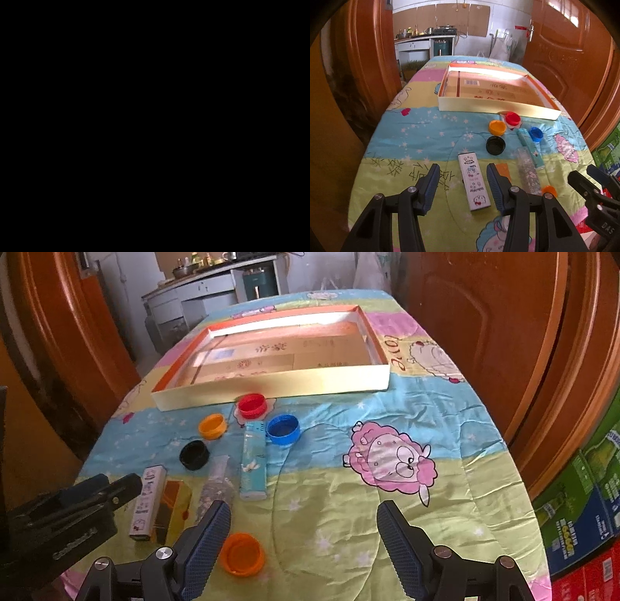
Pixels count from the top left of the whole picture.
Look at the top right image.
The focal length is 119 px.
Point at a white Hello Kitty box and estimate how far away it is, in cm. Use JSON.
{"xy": [474, 185], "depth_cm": 13.5}
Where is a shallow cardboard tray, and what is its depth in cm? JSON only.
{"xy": [496, 108], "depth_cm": 22.9}
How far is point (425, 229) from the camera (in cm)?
10.1
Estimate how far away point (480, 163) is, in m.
0.167
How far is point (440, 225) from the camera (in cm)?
10.8
